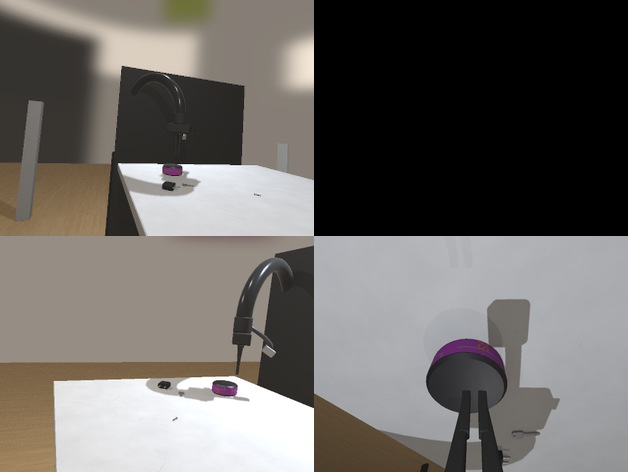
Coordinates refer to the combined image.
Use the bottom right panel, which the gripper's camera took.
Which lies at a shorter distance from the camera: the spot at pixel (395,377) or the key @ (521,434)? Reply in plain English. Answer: The spot at pixel (395,377) is closer.
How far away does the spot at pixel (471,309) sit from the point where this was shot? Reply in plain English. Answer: About 14.9 cm from the camera.
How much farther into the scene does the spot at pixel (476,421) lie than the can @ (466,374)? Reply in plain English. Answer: 9.7 cm behind.
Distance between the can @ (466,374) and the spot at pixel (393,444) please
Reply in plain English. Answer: About 231.9 cm.
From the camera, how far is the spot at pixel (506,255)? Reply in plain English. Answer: I'd estimate 12.4 cm.
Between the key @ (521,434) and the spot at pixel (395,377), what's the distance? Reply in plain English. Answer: That's roughly 21.4 cm.
